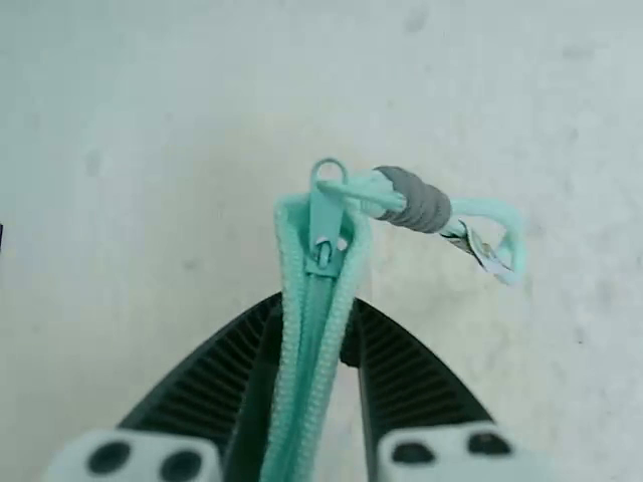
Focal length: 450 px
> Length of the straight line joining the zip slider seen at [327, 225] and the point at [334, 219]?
Looks like 0.1 inches.
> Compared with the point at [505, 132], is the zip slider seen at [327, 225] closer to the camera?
Yes
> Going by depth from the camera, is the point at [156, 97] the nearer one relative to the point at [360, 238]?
No
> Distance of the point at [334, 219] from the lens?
The depth is 5.5 inches.
